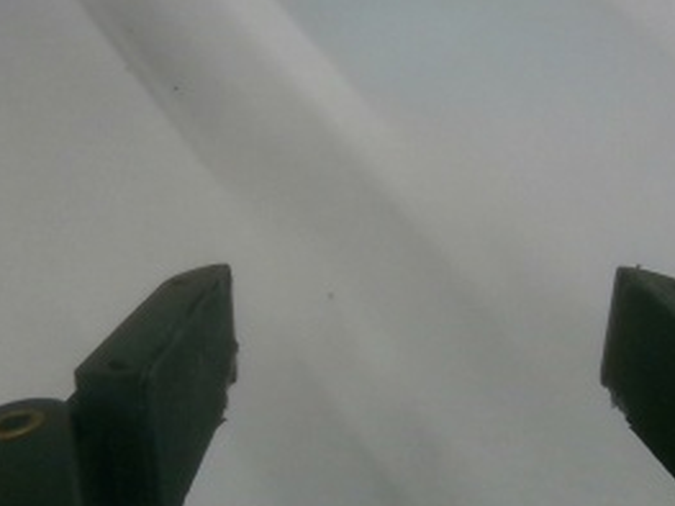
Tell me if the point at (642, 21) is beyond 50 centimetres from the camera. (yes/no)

no

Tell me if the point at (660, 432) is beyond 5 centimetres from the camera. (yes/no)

yes

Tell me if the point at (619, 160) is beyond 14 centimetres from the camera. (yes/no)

yes

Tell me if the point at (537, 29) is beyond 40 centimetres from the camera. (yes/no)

no

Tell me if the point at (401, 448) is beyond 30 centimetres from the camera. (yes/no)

no

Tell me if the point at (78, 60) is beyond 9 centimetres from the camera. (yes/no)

yes

